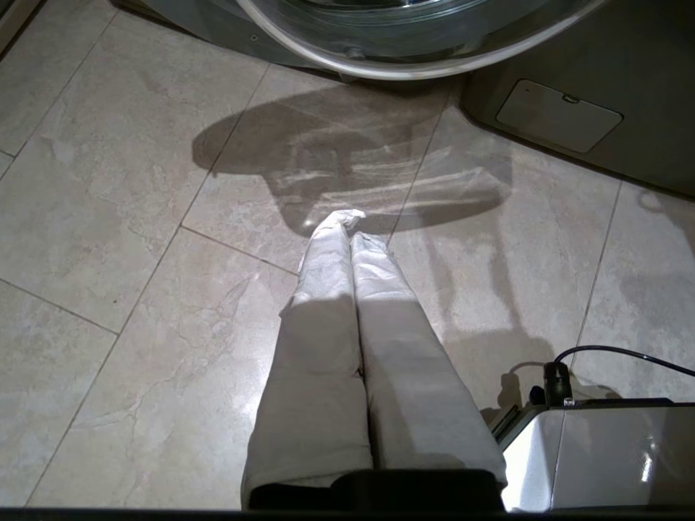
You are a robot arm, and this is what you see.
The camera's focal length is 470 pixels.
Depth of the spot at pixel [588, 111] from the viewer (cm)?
73.3 cm or so.
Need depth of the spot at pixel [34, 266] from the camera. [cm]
Approximately 73.0 cm.
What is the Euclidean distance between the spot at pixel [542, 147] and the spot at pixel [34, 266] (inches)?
I'd say 35.4 in.
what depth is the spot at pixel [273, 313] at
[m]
About 0.741 m from the camera.
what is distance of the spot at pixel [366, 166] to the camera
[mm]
The depth is 832 mm.
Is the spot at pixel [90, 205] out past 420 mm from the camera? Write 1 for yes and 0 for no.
1
